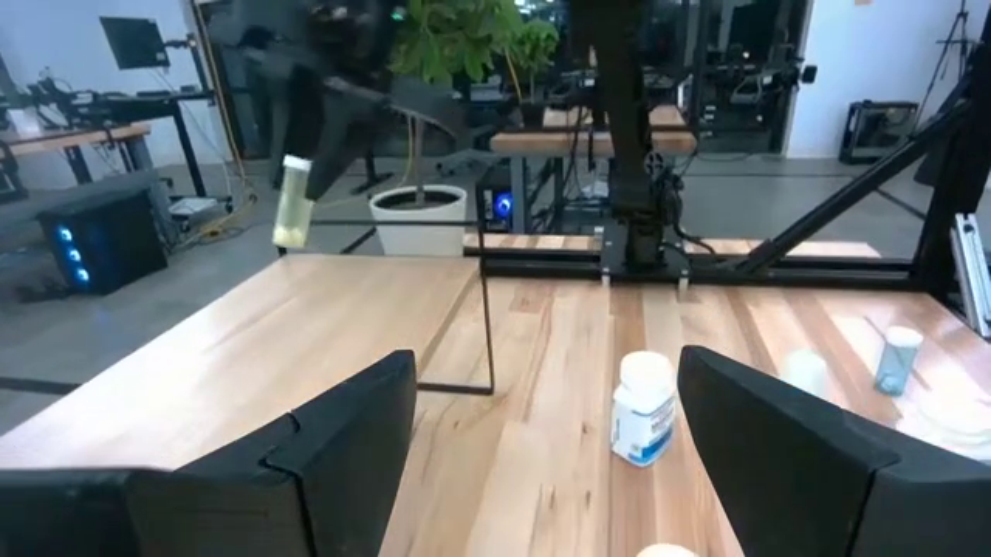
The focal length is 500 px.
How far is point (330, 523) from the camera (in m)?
0.067
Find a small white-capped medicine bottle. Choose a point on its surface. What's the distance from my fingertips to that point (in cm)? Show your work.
Where the fingertips would meet: at (546, 371), depth ≈ 11.0 cm
Small white-capped medicine bottle: at (644, 392), depth ≈ 38.7 cm
Ahead = object depth - fingertip depth = 38.7 - 11.0 = 27.7 cm
Right of the fingertips ≈ 10.2 cm
Down from the fingertips ≈ 6.4 cm
Total distance = √(ahead² + right² + down²) = √(27.7² + 10.2² + 6.4²) = 30.2 cm
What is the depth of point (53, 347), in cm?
233.6
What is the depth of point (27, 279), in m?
2.901
